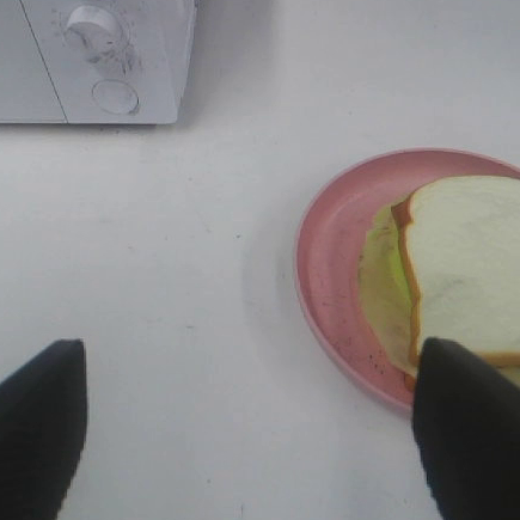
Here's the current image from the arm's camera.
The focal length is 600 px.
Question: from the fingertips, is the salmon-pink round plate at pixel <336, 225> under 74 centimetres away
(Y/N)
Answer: Y

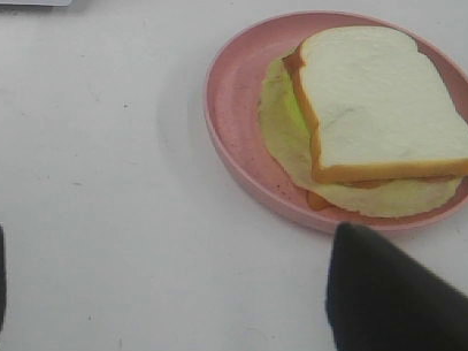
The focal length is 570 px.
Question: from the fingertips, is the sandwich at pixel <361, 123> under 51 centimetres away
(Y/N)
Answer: Y

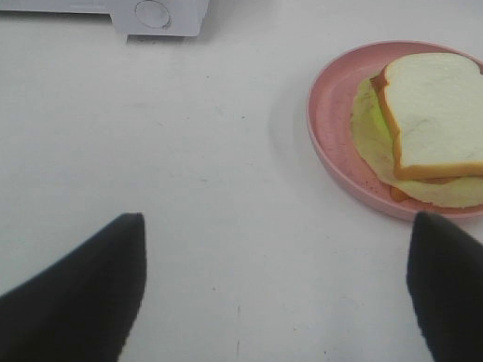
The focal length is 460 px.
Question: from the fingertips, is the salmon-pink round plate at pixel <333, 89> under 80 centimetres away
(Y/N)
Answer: Y

